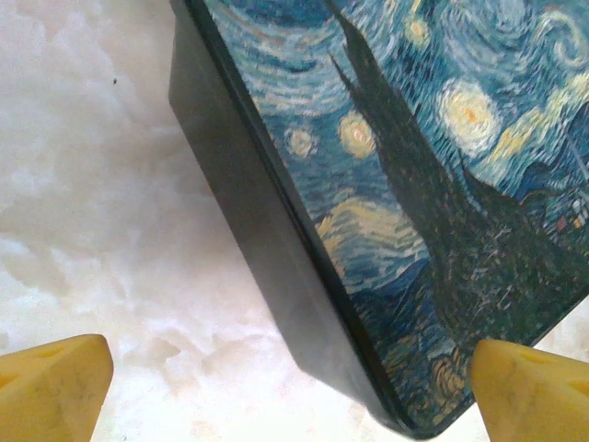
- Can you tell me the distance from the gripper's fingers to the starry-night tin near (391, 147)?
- Around 7.7 cm.
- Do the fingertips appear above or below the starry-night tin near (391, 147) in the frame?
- Below.
